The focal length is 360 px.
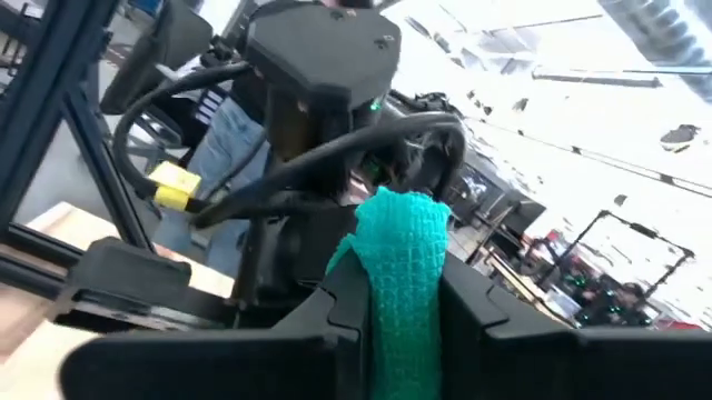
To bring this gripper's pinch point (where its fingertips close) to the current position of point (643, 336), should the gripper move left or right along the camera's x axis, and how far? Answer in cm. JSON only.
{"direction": "right", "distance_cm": 1.7}

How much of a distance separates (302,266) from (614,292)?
411.0cm

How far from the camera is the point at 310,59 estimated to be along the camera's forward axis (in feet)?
0.484

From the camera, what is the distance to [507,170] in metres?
4.692

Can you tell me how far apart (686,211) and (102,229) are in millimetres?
4786

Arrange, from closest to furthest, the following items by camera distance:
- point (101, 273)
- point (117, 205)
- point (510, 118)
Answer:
point (101, 273), point (117, 205), point (510, 118)

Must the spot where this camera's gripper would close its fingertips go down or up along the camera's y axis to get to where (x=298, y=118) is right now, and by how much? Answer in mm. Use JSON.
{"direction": "up", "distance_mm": 56}

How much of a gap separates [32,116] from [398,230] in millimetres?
408

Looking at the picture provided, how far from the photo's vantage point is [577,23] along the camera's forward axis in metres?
3.850

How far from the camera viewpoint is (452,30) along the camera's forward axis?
4831mm

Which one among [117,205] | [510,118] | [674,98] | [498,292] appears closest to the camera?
[498,292]

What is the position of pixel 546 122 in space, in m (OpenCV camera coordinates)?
(2.430, -0.954, 4.563)

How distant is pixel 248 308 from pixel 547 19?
16.656 feet

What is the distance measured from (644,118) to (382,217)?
196.51 inches

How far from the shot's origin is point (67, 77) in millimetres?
329

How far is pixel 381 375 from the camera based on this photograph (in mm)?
76

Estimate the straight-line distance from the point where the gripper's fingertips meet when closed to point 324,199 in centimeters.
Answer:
8.0

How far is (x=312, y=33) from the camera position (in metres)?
0.150

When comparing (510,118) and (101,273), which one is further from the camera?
(510,118)

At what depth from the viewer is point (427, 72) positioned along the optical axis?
16.332 feet

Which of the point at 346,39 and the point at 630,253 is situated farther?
the point at 630,253

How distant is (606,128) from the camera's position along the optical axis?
4137mm

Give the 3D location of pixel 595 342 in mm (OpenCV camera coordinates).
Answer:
(24, 14, 35)

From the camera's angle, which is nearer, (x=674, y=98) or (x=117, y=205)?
(x=117, y=205)

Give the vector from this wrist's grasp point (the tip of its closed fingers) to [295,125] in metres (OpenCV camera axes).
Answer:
(-0.040, -0.053, 0.063)

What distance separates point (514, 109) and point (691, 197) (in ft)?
6.843

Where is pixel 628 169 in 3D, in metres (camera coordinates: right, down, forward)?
(3.062, -0.317, 4.019)
